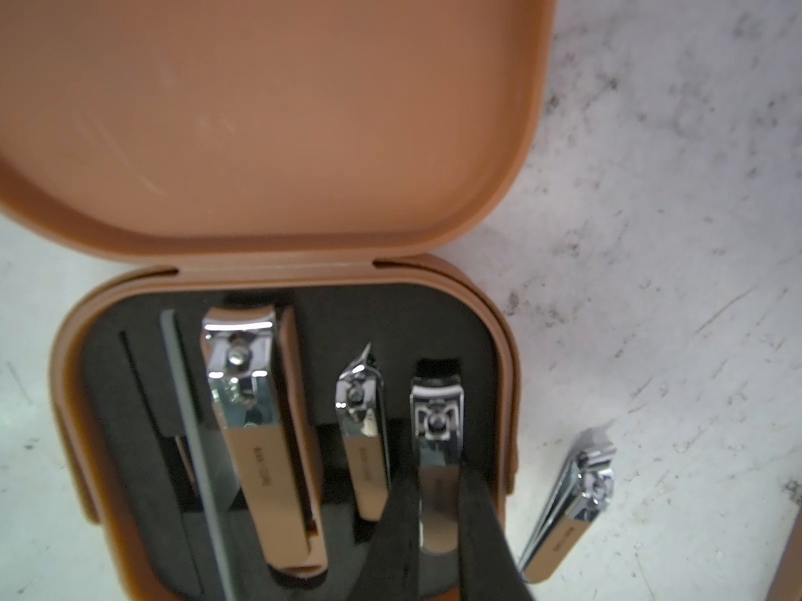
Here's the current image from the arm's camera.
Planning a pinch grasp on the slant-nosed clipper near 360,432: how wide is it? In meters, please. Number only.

0.012

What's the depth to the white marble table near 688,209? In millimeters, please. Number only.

97

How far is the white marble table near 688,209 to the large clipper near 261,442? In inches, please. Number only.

5.1

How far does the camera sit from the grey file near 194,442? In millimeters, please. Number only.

88

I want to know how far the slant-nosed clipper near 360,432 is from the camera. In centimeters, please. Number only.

9.1

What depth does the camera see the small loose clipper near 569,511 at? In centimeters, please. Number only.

11.1

